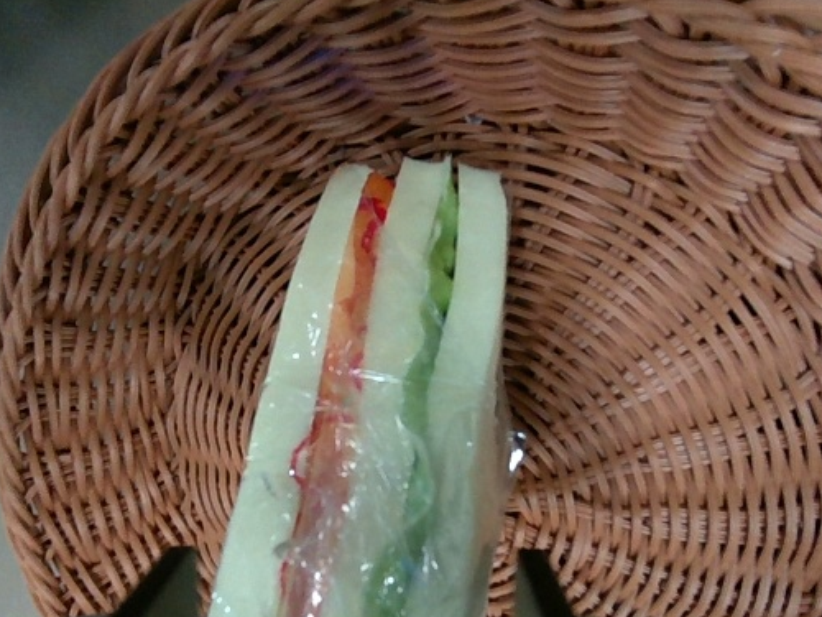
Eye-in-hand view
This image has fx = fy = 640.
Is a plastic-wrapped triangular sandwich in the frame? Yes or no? yes
